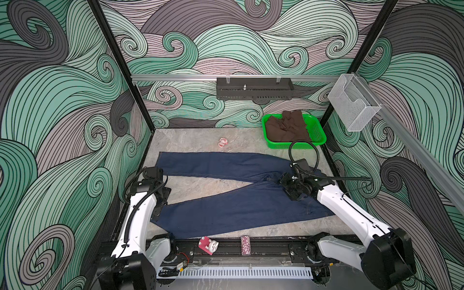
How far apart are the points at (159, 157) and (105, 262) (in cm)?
73.7
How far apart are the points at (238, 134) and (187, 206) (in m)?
0.58
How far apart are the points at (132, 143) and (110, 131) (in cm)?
20.2
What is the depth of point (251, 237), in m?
0.82
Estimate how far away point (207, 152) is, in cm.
111.6
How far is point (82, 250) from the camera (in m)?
0.67
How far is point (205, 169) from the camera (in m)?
1.03
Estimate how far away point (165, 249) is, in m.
0.62
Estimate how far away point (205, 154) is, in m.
1.11
